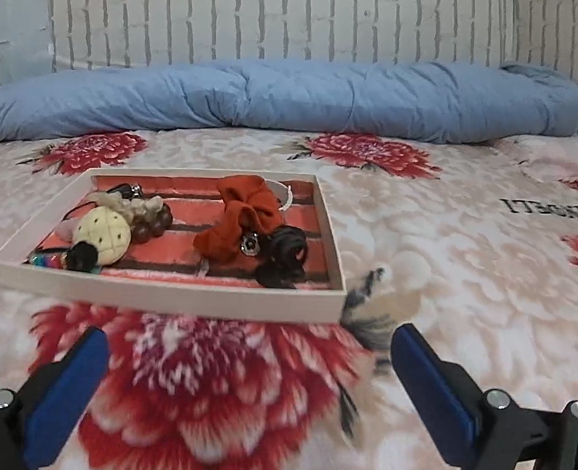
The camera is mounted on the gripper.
**how far away is the white tray @ (164, 295) from the camera in this shot
In inches, please. Round it.**
10

**Distance from camera: which is greater, the floral bed @ (499, 262) or the orange scrunchie @ (242, 217)?**
floral bed

**Tell me whether the cream round charm @ (105, 234) is closer to the camera than the spot at pixel (71, 50).**
Yes

**dist the white tray @ (164, 295) to the floral bed @ (499, 262) in inches? Round it.**
14

**What's the z-distance of the spot at pixel (263, 273) from the camera in inches? Round it.**
13

**Would the spot at pixel (507, 185) be farther from the viewpoint than the spot at pixel (500, 303)?**
Yes

